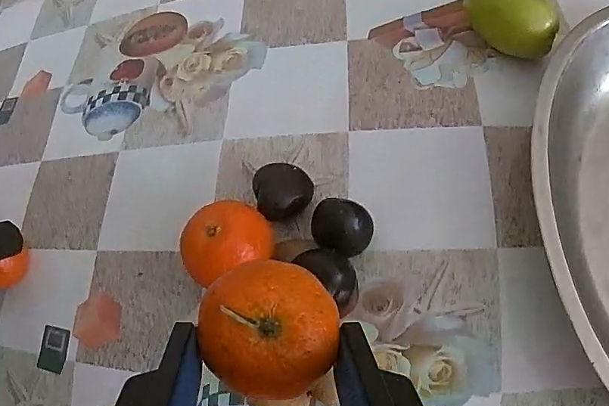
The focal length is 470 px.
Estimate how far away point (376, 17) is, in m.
0.243
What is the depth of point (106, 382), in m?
0.206
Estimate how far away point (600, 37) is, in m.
0.168
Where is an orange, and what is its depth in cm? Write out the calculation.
Location: (266, 320)
Edges: (198, 324), (338, 335)
Apparent span = √((338 - 198)² + (335 - 324)²) = 140 px
Actual span ≈ 3.4 cm
Distance = focal length · actual span / apparent span = 470 · 3.4 / 140 = 11.4 cm
